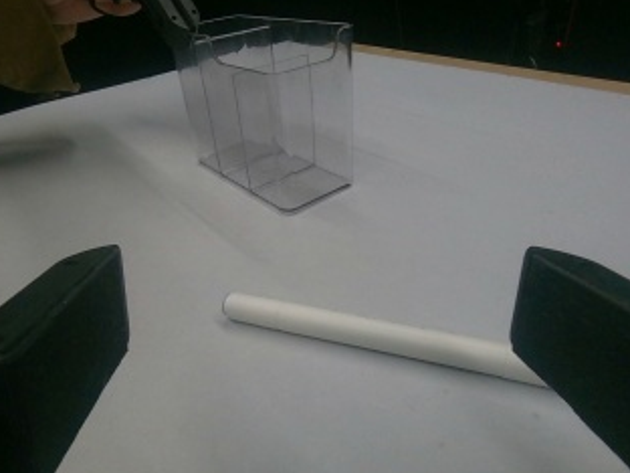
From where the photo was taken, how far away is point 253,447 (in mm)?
152

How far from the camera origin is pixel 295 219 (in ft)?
0.901

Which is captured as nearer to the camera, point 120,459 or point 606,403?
point 606,403

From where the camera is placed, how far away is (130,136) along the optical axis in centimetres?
41.7

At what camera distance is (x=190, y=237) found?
0.265 m

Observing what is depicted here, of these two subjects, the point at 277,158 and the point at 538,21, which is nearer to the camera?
the point at 277,158

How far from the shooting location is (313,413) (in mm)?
163

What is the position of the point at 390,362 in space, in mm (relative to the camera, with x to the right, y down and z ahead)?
(30, 51, 181)

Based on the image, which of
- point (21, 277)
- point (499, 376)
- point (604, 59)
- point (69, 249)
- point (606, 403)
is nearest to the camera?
point (606, 403)

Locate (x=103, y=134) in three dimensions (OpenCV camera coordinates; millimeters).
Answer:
(-217, -105, 430)

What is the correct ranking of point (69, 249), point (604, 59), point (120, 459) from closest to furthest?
point (120, 459)
point (69, 249)
point (604, 59)

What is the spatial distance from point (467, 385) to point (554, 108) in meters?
0.320

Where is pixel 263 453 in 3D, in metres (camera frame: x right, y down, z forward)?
(-0.018, 0.075, 0.150)

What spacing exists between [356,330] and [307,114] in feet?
0.437

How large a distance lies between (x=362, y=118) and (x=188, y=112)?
167 mm

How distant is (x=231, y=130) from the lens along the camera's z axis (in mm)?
284

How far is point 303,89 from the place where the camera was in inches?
9.71

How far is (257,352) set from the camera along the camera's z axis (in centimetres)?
18.8

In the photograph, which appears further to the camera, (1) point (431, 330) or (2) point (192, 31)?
(2) point (192, 31)

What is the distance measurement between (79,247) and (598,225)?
30.0 centimetres

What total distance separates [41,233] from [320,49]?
219mm

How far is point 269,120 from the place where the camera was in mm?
245

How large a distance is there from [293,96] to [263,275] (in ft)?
0.331
